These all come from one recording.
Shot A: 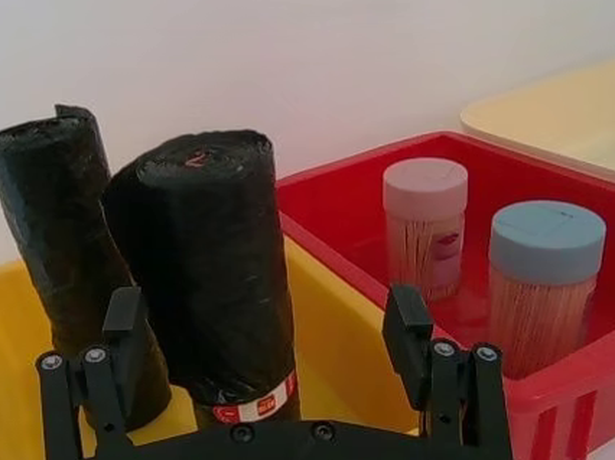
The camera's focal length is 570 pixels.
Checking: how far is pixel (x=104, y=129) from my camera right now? 0.396 meters.
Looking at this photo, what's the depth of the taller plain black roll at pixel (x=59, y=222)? 0.238 meters.
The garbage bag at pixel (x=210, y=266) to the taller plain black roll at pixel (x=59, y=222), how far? 0.098 meters.
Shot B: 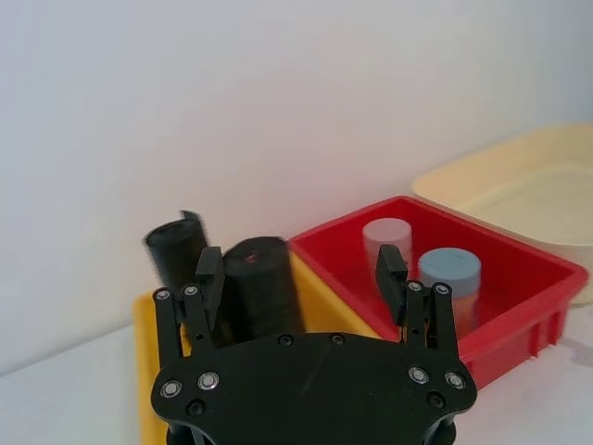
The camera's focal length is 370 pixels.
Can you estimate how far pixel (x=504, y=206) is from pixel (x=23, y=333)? 0.674 meters.
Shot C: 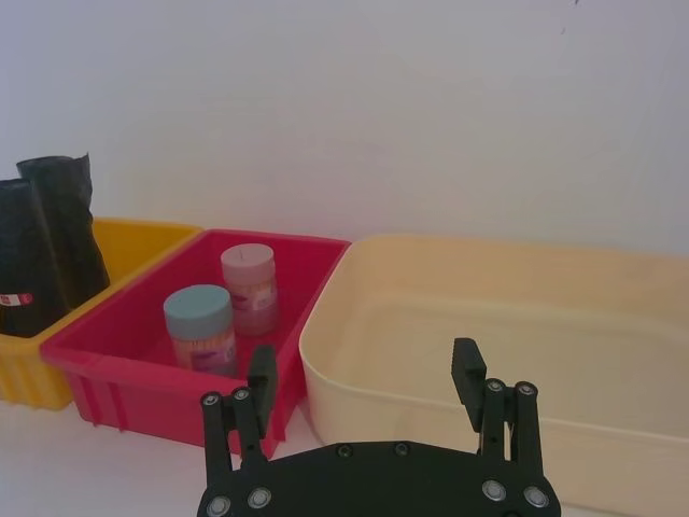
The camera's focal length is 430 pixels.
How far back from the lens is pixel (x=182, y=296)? 0.320 meters.
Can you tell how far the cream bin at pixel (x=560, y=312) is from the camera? 0.425 meters.
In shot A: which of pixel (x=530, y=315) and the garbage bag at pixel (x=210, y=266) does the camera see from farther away Pixel (x=530, y=315).
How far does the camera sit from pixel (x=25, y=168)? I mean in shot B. 0.359 meters.
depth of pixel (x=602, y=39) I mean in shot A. 0.653 meters.
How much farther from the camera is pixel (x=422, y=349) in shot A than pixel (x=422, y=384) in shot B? 0.057 meters.
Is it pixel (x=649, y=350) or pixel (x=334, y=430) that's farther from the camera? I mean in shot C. Pixel (x=649, y=350).
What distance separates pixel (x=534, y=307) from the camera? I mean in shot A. 0.276 meters.
